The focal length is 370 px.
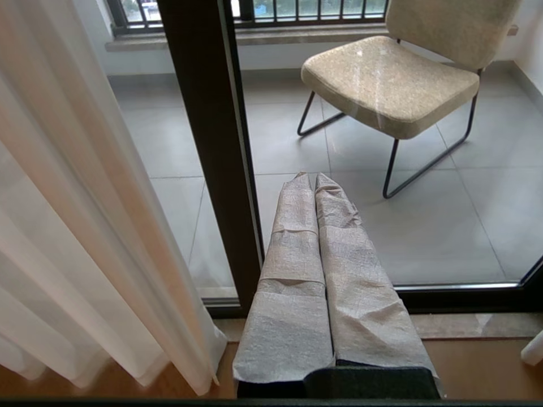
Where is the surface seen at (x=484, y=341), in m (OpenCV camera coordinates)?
(0.618, 0.401, 1.040)

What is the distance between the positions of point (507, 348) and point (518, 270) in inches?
10.06

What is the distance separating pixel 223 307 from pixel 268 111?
2.993ft

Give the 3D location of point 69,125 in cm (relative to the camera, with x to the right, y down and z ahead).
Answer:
(-22.8, -8.7, 42.3)

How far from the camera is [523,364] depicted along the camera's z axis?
0.99 m

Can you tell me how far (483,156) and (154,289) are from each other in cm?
136.1

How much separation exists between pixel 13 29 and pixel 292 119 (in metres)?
1.35

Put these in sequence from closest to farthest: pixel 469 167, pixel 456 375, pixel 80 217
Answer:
pixel 80 217 < pixel 456 375 < pixel 469 167

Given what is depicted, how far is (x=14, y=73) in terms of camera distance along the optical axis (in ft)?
1.21

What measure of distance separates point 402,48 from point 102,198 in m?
1.29

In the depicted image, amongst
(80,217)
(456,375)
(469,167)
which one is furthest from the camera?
(469,167)

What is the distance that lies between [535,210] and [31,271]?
1.47 metres

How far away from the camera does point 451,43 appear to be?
1.28m

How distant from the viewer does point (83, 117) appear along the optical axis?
428mm

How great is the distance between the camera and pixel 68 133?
426 mm

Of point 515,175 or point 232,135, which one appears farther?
point 515,175

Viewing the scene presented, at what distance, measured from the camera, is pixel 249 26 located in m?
1.60

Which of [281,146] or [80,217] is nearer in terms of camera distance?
[80,217]

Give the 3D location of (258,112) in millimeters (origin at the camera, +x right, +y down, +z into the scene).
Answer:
(-59, -398, 1644)

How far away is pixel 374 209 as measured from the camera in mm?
1328

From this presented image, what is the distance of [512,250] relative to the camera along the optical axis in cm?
117.4

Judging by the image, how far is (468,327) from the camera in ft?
3.51

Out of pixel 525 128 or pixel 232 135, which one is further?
pixel 525 128
